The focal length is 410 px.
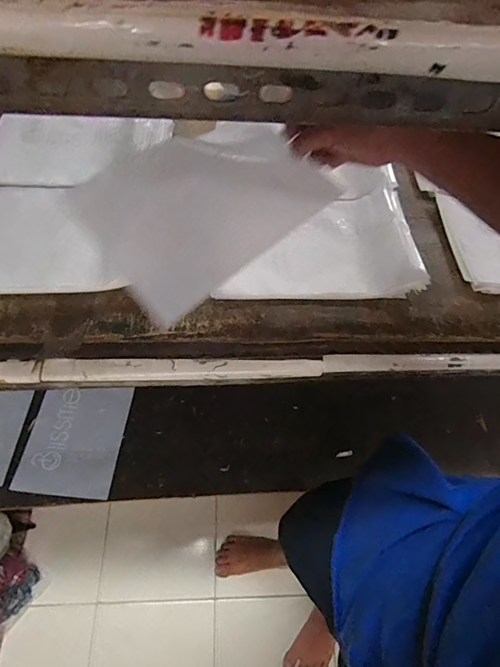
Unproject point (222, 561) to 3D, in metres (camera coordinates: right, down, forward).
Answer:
(-0.075, 0.618, 1.105)

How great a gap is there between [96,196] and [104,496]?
53.6 cm

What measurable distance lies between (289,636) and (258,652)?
0.09m

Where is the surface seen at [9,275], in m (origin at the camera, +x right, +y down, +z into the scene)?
(-0.299, -0.073, 0.507)

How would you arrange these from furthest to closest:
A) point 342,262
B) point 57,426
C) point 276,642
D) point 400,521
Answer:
point 276,642
point 57,426
point 342,262
point 400,521

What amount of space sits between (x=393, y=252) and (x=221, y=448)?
18.96 inches

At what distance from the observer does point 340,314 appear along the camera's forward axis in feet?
1.68

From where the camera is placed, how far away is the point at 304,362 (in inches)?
18.69

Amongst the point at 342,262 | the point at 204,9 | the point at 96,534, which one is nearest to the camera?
the point at 204,9

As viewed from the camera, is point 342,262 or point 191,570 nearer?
point 342,262

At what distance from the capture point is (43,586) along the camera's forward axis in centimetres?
105.0

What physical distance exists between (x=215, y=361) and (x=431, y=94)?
13.13 inches

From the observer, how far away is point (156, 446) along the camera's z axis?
78.2 cm

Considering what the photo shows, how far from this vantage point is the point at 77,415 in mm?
806

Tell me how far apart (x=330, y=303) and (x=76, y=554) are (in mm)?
1040

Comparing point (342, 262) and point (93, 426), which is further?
point (93, 426)

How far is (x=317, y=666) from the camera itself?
3.342 feet

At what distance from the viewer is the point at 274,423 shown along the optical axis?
0.82 m

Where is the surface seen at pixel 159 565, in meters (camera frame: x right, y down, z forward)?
(-0.253, 0.649, 1.140)

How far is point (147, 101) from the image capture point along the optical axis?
0.620 ft

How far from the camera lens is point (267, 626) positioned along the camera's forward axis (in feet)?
3.45

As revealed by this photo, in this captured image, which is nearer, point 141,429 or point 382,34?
point 382,34
